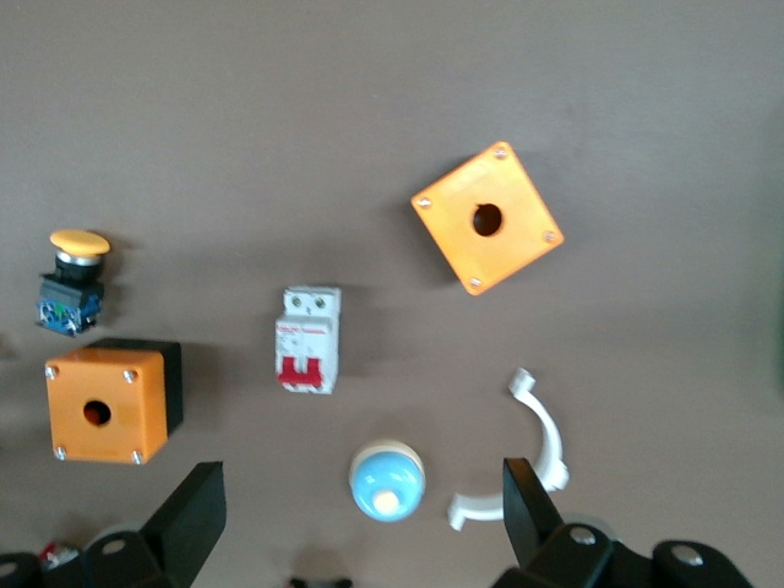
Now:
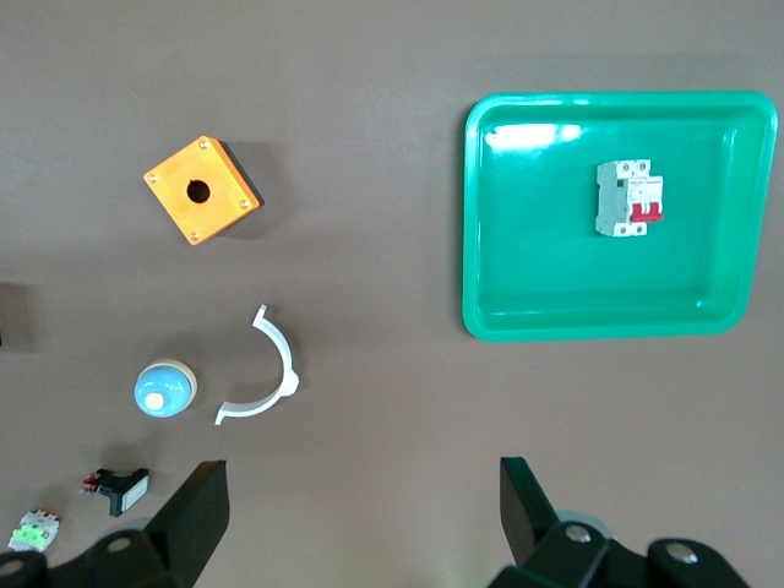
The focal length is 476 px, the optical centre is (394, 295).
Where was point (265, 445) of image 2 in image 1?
[505, 551]
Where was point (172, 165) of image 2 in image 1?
[453, 184]
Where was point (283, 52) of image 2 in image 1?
[577, 27]
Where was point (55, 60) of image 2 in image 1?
[278, 56]
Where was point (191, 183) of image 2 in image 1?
[479, 208]
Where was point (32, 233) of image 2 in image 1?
[231, 278]
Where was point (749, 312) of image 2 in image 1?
out of view
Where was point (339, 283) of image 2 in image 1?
[627, 339]
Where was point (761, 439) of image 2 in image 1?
out of view
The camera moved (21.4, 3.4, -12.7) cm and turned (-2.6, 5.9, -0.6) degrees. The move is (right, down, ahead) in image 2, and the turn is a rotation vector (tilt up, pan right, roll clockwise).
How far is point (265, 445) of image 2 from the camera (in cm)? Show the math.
Same point in image 1: (505, 551)
Lens distortion: small
Corrected for the turn = (505, 551) rotated by (2.6, -5.9, 0.6) degrees = (450, 520)
Disparity in x = 450 − 265 = 185 px
Pixels from centre = 450 − 394 = 56 px
Depth = (focal length × move right − pixels from centre × move ahead) / disparity = (476 × 21.4 − 56 × (-12.7)) / 185 = (10186.4 − (-711.2)) / 185 = 10897.6 / 185 = 58.9 cm
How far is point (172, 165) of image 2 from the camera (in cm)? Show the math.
Same point in image 1: (453, 184)
Lens distortion: small
Corrected for the turn = (453, 184) rotated by (2.6, -5.9, 0.6) degrees = (405, 162)
Disparity in x = 405 − 172 = 233 px
Pixels from centre = 405 − 394 = 11 px
Depth = (focal length × move right − pixels from centre × move ahead) / disparity = (476 × 21.4 − 11 × (-12.7)) / 233 = (10186.4 − (-139.7)) / 233 = 10326.1 / 233 = 44.3 cm
